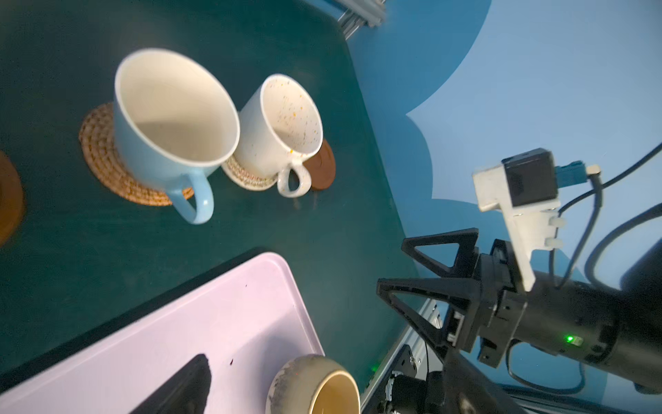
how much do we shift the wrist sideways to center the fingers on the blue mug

Something like 14.7 centimeters to the left.

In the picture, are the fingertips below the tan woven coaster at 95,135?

Yes.

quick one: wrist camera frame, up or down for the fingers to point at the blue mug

Up, in the image.

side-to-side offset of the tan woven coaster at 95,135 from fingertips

21.0 centimeters to the left, roughly.

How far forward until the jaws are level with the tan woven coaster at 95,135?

Something like 16.9 centimeters.

